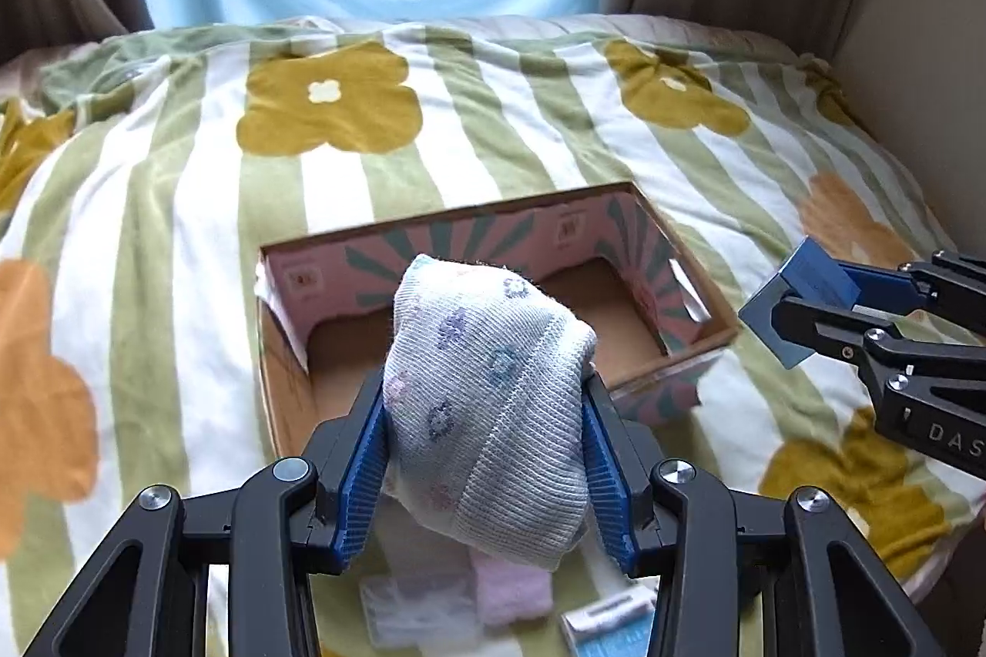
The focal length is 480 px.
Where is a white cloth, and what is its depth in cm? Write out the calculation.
Pixel: (486, 362)
Edge pixels: (386, 406), (581, 416)
Apparent span = sqrt((581 - 386)^2 + (416 - 406)^2) = 195 px
Real span: about 4.8 cm
Depth = focal length * real span / apparent span = 480 * 4.8 / 195 = 11.8 cm
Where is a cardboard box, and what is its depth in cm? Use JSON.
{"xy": [598, 247], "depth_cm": 43.7}
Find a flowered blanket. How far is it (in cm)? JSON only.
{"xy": [114, 219], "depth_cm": 37.6}
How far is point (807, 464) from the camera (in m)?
0.35
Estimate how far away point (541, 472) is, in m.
0.10
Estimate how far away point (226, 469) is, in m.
0.30
